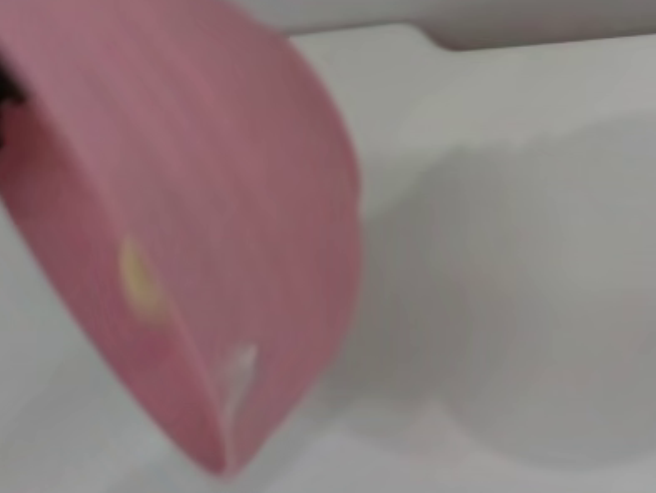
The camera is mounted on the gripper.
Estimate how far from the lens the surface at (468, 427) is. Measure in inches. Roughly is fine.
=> The camera sees the surface at (468, 427) at a depth of 15 inches.
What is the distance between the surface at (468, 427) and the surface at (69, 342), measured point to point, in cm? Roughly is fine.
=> The distance separating the surface at (468, 427) and the surface at (69, 342) is roughly 31 centimetres.
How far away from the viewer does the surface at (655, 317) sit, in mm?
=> From where the picture was taken, the surface at (655, 317) is about 359 millimetres away.
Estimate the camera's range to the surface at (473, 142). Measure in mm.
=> From the viewpoint of this photo, the surface at (473, 142) is 468 millimetres away.
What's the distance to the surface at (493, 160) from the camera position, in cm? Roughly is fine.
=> The surface at (493, 160) lies at roughly 45 centimetres from the camera.
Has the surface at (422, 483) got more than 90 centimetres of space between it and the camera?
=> no
